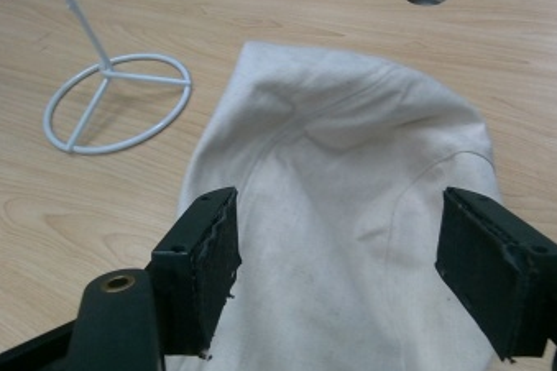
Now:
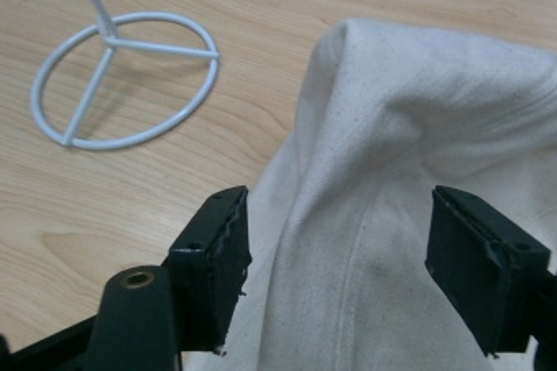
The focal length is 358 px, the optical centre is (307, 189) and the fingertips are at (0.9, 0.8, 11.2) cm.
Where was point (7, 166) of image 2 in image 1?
[21, 168]
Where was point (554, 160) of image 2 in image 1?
[412, 136]
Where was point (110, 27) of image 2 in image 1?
[108, 63]
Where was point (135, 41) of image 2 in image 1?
[126, 73]
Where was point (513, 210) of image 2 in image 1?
[394, 178]
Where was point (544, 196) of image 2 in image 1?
[413, 165]
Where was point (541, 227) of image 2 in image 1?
[415, 189]
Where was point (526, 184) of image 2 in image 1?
[399, 157]
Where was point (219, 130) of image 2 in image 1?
[187, 137]
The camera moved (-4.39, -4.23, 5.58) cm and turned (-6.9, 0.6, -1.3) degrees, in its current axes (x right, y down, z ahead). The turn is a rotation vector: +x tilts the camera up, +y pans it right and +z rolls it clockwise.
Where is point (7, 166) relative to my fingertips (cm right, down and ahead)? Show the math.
Match in image 1: (21, 168)
Lens distortion: small
With the camera's turn undone = (21, 168) rotated by (6.9, -0.6, 1.3) degrees = (11, 117)
Parallax in y = 117 - 166 = -49 px
Pixels from centre = 117 - 189 = -72 px
Depth = (focal length · move down - pixels from centre · move ahead) / parallax = (358 · (-4.23) - (-72) · 5.58) / (-49) = (-1514.34 - (-401.76)) / (-49) = -1112.58 / (-49) = 22.7 cm
Right of the camera ≈ -19.3 cm
Down from the camera ≈ -1.5 cm
From the fingertips = (right, down, depth) - fingertips = (-19.3, -1.5, 22.7) - (0.9, 0.8, 11.2) = (-20.2, -2.3, 11.5) cm
Is that point where the fingertips would close? no
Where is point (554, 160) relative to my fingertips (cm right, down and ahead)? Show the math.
Match in image 1: (412, 136)
Lens distortion: small
With the camera's turn undone = (412, 136) rotated by (6.9, -0.6, 1.3) degrees = (412, 94)
Parallax in x = 412 - 554 = -142 px
Pixels from centre = 412 - 307 = 105 px
Depth = (focal length · move right - pixels from centre · move ahead) / parallax = (358 · (-4.39) - 105 · 5.58) / (-142) = (-1571.62 - 585.9) / (-142) = -2157.52 / (-142) = 15.2 cm
Right of the camera = (x - centre x) · depth / focal length = (554 - 307) · 15.2 / 358 = 10.5 cm
Down from the camera = (y - centre y) · depth / focal length = (160 - 189) · 15.2 / 358 = -1.2 cm
From the fingertips = (right, down, depth) - fingertips = (10.5, -1.2, 15.2) - (0.9, 0.8, 11.2) = (9.6, -2.0, 4.0) cm
Is that point where the fingertips would close? no
